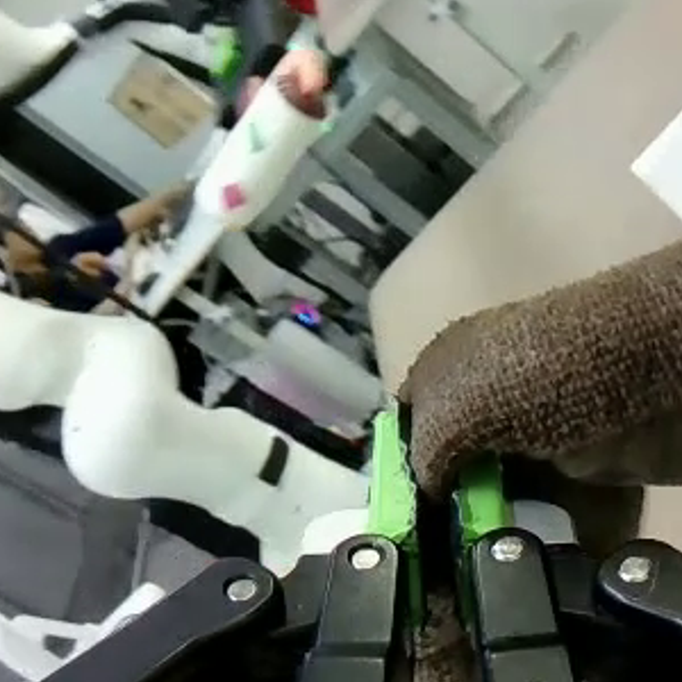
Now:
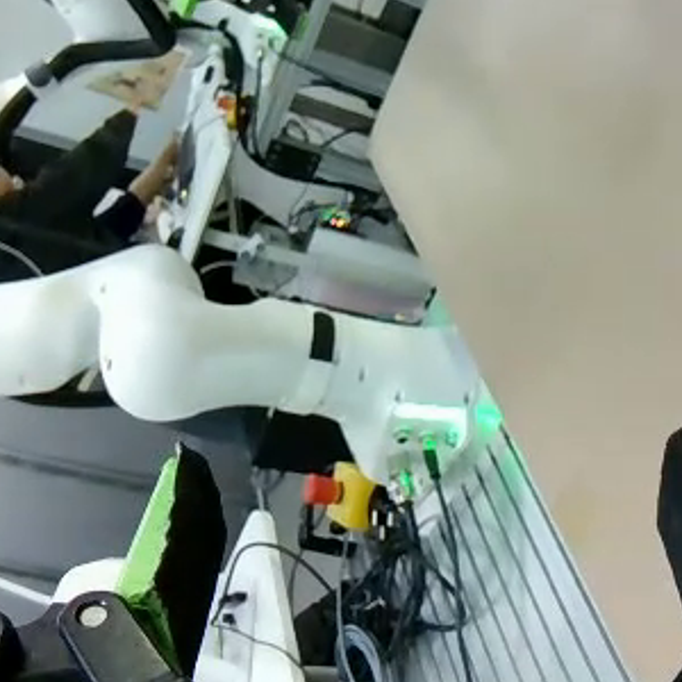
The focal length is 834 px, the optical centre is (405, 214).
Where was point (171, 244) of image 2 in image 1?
[144, 288]
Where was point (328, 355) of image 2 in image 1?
[274, 480]
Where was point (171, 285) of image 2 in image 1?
[158, 375]
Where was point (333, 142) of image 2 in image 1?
[328, 242]
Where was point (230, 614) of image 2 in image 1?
hidden
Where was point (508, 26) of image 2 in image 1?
[540, 242]
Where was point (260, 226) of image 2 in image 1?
[232, 297]
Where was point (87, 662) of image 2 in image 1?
on the gripper
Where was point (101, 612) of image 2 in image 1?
on the gripper
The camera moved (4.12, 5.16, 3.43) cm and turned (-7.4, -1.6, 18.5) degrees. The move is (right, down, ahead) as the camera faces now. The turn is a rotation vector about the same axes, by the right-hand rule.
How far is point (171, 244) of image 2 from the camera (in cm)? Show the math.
Same point in image 1: (144, 288)
Lens distortion: too large to triangulate
Depth by eye ~ 253.3 cm
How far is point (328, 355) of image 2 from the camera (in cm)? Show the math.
Same point in image 1: (274, 480)
Lens distortion: too large to triangulate
Depth by eye ~ 80.8 cm
